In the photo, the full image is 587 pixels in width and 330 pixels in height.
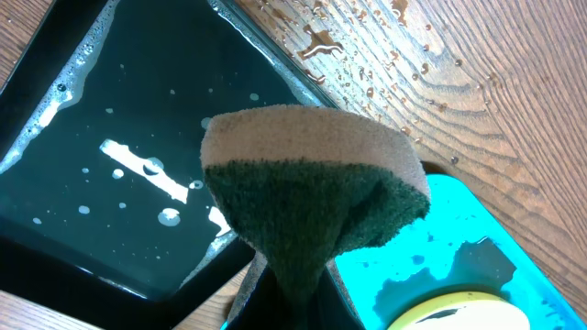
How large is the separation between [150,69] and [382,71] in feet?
0.522

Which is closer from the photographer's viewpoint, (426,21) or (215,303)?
(426,21)

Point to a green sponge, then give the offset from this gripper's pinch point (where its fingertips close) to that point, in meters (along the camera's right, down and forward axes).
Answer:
[312, 202], offset (0.005, -0.026, -0.031)

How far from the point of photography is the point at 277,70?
0.202 m

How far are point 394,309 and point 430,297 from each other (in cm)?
4.3

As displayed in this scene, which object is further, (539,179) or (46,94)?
(539,179)

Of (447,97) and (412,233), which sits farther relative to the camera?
(412,233)

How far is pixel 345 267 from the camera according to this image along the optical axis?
30.1 centimetres

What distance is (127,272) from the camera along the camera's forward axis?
0.272 meters

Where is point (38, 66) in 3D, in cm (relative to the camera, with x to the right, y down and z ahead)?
(-15.0, -5.8, 17.2)

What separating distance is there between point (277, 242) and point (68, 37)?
0.194 meters

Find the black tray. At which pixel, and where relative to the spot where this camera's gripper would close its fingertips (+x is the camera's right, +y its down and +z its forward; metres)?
[101, 119], offset (-0.134, -0.066, 0.112)

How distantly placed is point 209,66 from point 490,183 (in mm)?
263

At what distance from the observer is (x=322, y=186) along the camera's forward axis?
0.204 feet

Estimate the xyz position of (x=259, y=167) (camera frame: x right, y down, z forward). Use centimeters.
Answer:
(-0.7, 0.0, 6.1)

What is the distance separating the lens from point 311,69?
0.209m

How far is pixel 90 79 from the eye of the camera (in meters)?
0.194

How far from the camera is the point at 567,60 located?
22.6 centimetres

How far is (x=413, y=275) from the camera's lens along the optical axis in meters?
0.316
